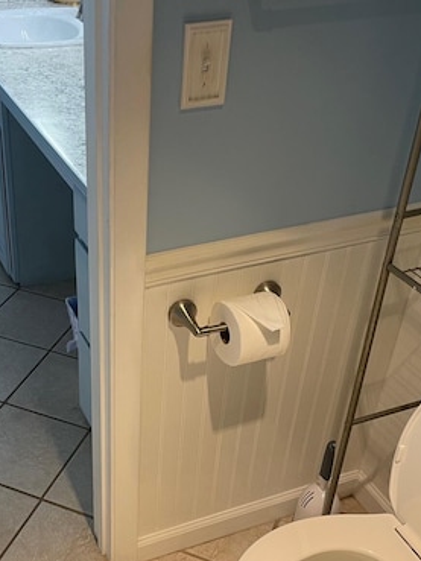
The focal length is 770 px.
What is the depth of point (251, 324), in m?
1.490
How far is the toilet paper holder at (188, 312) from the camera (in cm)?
150.9
